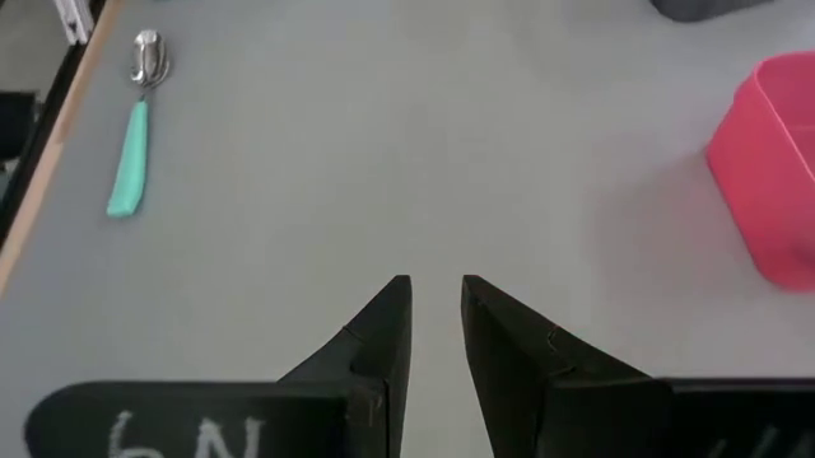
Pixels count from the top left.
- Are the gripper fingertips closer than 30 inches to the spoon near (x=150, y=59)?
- Yes
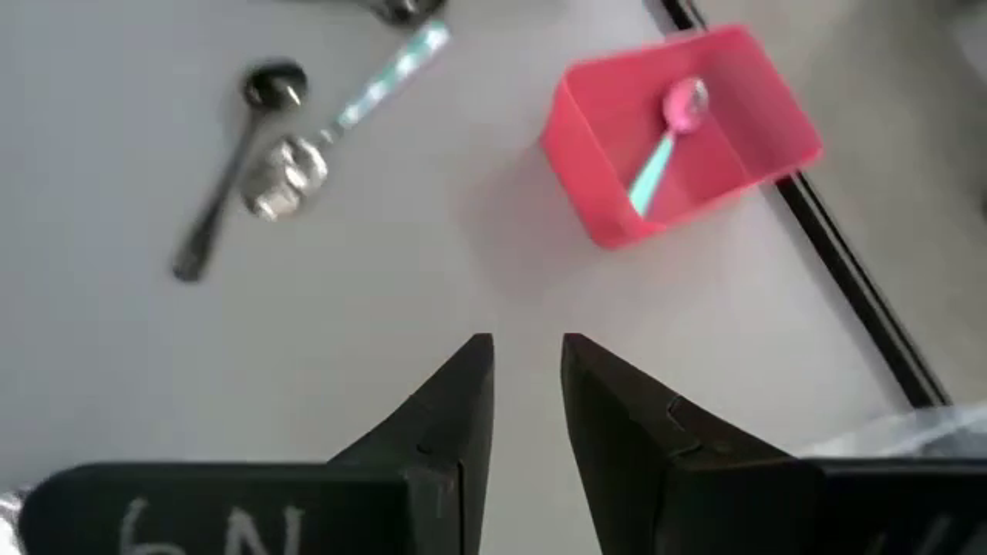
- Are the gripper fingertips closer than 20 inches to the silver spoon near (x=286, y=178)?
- Yes
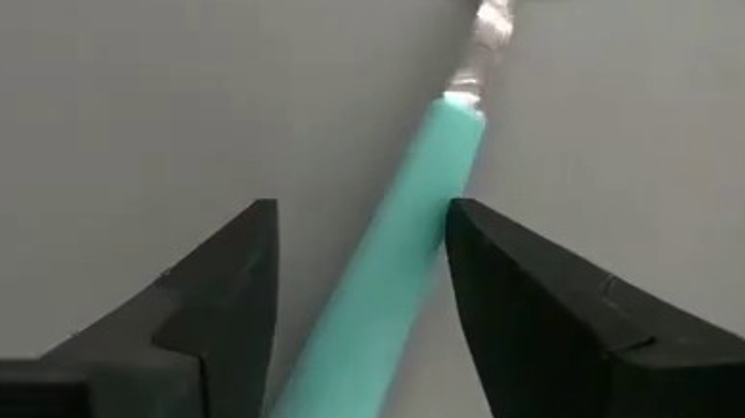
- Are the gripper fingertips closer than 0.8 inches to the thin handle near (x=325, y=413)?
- No
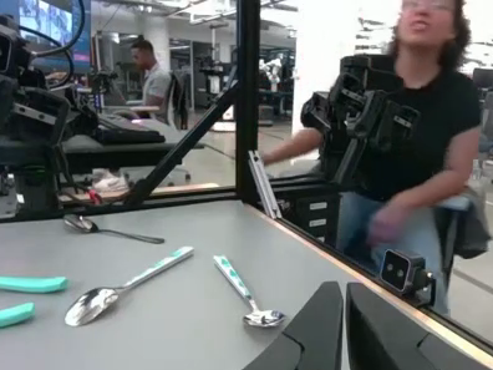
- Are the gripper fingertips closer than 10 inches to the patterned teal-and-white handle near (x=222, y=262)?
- No
